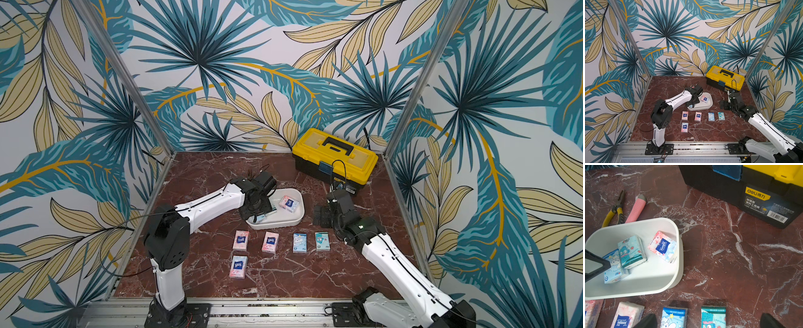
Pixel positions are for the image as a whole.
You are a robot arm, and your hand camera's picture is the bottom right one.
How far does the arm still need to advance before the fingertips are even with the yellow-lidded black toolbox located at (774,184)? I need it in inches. Estimated 6.3 in.
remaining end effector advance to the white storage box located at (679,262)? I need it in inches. About 5.5 in.
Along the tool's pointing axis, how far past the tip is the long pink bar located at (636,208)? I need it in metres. About 0.314 m along the axis.
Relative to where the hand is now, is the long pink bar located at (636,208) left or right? Left for the long pink bar located at (636,208).
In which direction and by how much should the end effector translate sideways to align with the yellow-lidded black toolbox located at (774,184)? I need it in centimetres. Roughly 11.4 cm right for the yellow-lidded black toolbox located at (774,184).
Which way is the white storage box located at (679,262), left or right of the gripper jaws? Looks like left.
